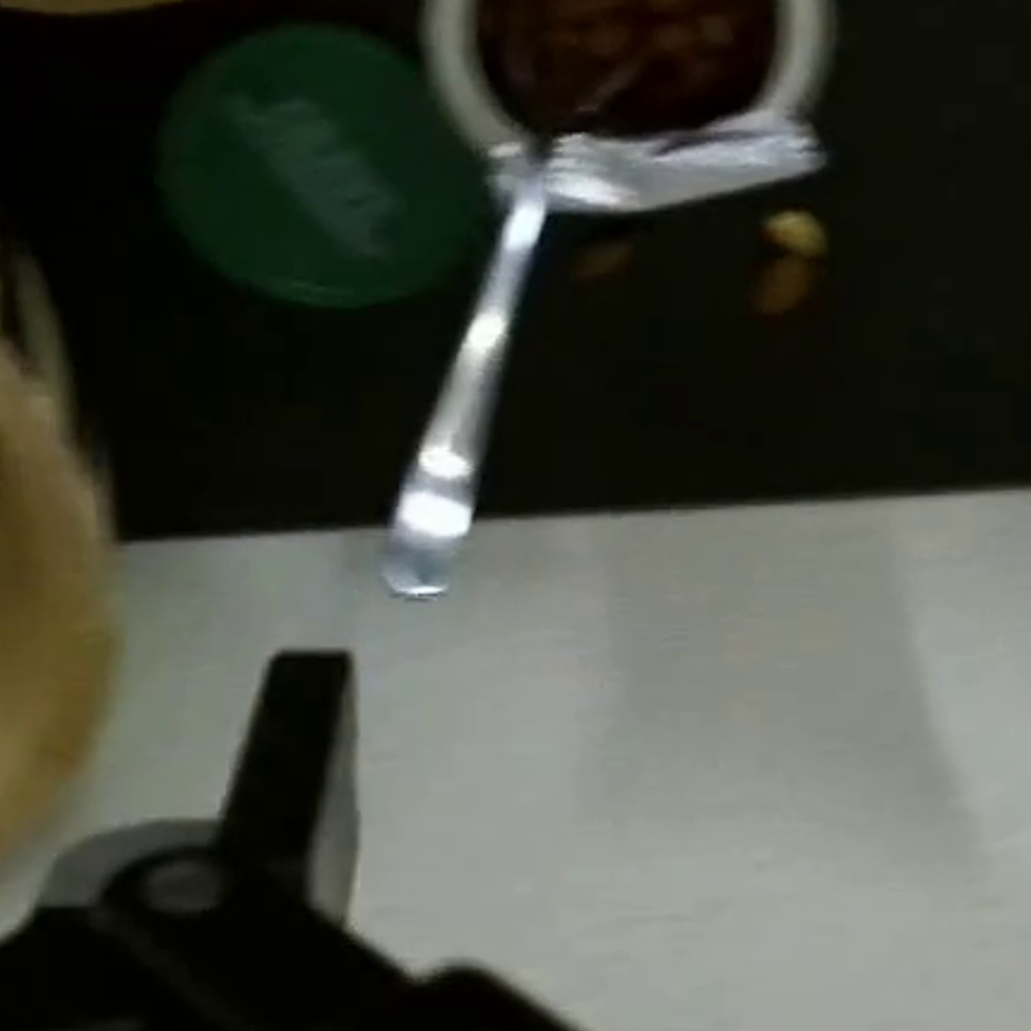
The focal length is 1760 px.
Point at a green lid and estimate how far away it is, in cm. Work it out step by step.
Location: (323, 169)
Edge pixels: (225, 47), (398, 298)
Span in pixels = √((398 - 225)² + (298 - 47)²) = 305 px
Physical span ≈ 8.4 cm
Distance = focal length × physical span / span in pixels = 1760 × 8.4 / 305 = 48.5 cm
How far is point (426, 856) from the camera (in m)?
0.493
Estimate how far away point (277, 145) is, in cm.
46.2
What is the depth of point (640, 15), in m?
0.395
